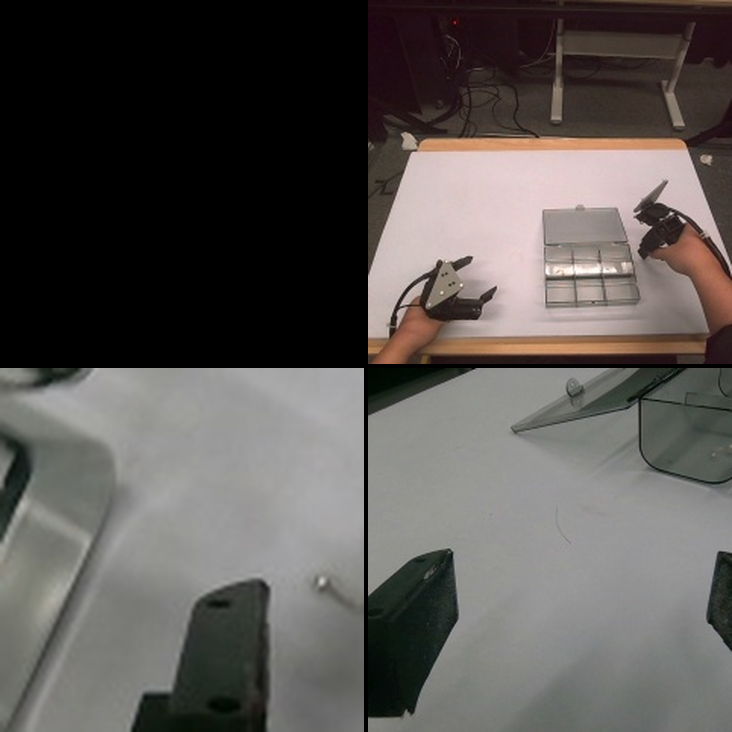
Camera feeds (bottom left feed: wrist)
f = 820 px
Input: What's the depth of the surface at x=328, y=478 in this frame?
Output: 4.7 in
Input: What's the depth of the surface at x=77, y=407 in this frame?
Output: 4.9 in
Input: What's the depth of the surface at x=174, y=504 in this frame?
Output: 4.9 in
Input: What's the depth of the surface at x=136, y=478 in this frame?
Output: 4.9 in
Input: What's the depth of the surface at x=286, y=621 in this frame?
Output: 4.8 in
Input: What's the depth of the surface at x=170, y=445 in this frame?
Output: 4.8 in
